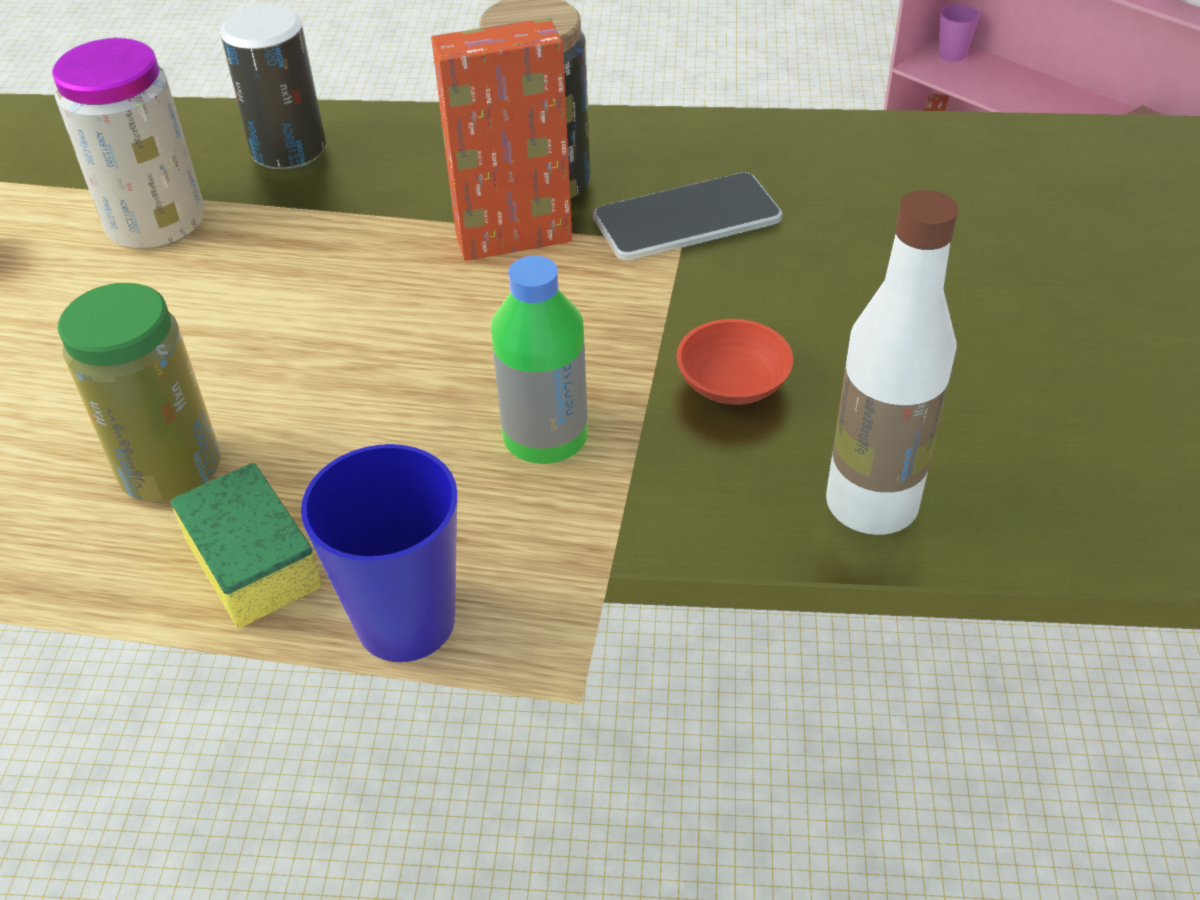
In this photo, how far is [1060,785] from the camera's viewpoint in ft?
5.506

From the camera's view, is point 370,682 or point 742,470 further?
point 370,682

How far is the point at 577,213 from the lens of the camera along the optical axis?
1.074m

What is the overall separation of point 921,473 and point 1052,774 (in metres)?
1.053

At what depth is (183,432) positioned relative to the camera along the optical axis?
2.714 ft

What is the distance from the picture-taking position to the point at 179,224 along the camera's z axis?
1.045 meters

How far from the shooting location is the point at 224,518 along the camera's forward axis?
798 millimetres

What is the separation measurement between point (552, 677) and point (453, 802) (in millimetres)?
990

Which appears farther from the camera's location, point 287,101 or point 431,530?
point 287,101

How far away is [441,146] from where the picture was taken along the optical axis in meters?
1.148

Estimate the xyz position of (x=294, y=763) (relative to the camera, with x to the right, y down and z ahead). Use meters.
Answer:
(-0.405, 0.416, 1.726)

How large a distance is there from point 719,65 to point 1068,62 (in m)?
0.849

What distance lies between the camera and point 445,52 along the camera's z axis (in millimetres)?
913

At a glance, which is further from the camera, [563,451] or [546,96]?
[546,96]

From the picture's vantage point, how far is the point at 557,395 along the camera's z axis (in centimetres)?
83.5

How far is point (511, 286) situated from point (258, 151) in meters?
0.428

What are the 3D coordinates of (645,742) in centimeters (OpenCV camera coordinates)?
(6.1, 39.0, 173.6)
